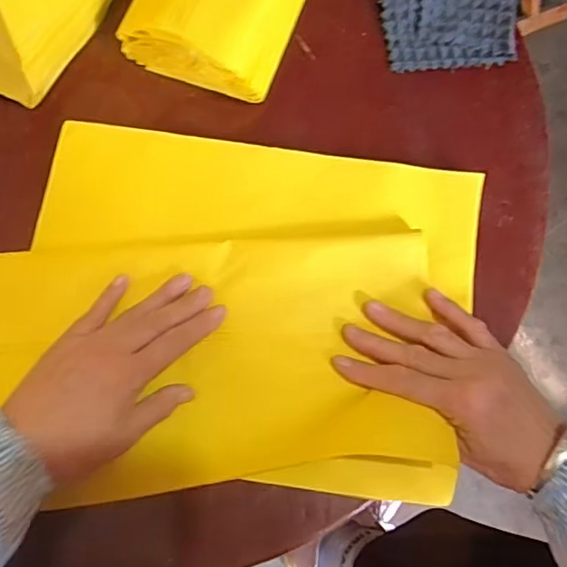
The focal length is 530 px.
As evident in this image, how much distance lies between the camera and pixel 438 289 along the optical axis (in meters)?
0.430

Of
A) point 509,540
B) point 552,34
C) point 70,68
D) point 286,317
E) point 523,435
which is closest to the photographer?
point 523,435

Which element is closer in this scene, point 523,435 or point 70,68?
point 523,435

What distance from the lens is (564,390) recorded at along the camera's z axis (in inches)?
37.57

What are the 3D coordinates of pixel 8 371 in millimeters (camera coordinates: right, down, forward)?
(-207, 67, 384)

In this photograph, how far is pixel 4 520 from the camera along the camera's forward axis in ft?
0.906

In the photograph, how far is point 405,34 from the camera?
0.508 meters

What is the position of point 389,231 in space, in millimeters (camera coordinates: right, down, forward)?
(85, -42, 444)

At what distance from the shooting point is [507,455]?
14.65 inches

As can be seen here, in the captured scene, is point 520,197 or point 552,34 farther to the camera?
point 552,34

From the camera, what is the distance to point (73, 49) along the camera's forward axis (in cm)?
46.8

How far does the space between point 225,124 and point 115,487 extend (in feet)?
1.074

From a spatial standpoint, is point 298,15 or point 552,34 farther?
point 552,34

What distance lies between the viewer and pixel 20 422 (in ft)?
1.039

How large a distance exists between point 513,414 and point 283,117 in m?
0.314

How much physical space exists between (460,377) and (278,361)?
0.428ft

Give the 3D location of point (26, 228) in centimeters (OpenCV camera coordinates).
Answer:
(-21.0, -4.5, 42.0)

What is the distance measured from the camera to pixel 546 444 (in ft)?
1.215

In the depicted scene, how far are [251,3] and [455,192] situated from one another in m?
0.231

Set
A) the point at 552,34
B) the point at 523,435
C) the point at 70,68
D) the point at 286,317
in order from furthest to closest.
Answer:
the point at 552,34 > the point at 70,68 > the point at 286,317 > the point at 523,435

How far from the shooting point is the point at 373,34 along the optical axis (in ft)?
1.680

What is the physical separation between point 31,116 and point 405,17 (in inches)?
13.80

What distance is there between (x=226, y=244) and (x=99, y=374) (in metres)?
0.145
